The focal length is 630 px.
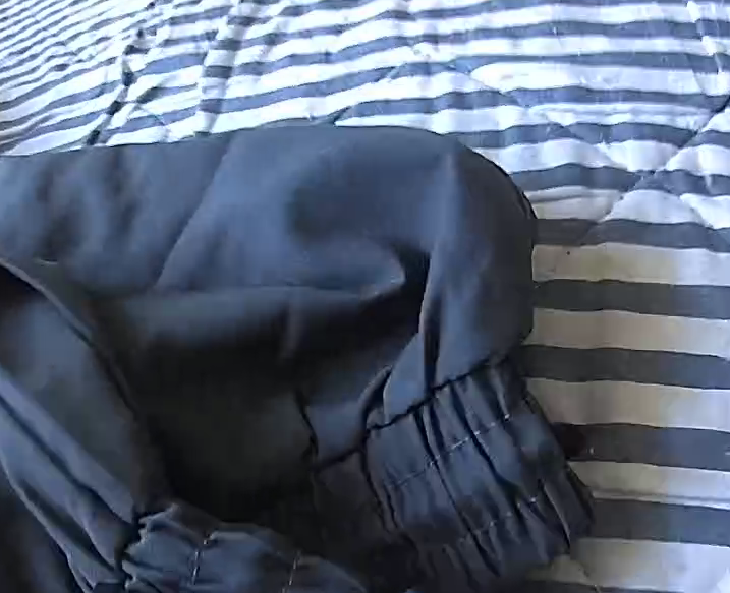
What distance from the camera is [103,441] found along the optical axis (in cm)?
11.6

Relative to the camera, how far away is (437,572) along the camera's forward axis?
0.417 feet

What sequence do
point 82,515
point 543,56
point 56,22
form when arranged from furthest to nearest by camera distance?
point 56,22
point 543,56
point 82,515

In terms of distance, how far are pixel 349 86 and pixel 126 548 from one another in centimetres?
20.8

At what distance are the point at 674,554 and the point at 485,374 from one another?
0.226 feet

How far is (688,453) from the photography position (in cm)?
14.5

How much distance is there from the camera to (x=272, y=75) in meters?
0.280

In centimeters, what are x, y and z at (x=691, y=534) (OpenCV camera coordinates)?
(8.5, 5.4, 13.5)

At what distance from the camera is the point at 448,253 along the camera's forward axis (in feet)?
0.457

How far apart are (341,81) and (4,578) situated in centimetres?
22.6

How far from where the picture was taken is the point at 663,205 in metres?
0.186

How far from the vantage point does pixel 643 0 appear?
9.40 inches

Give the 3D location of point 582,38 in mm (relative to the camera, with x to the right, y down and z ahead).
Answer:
(92, -110, 235)

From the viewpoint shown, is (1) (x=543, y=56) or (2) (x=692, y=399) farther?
(1) (x=543, y=56)

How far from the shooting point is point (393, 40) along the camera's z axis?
0.876 ft

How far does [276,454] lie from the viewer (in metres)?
0.137

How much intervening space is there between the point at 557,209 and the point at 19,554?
181mm

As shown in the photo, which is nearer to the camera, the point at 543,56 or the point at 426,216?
the point at 426,216

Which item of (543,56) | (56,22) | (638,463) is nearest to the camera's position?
(638,463)

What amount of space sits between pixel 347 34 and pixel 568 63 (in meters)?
0.104

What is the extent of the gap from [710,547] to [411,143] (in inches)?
4.87

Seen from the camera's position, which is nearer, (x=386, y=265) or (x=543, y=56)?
(x=386, y=265)

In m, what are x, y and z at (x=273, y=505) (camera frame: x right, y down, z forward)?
(-0.021, 0.047, 0.137)
